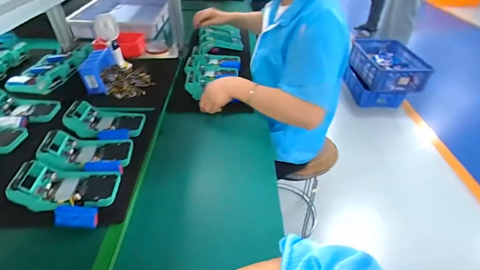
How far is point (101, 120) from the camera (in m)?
0.666
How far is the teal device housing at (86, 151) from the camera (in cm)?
59.6
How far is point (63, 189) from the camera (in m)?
0.490
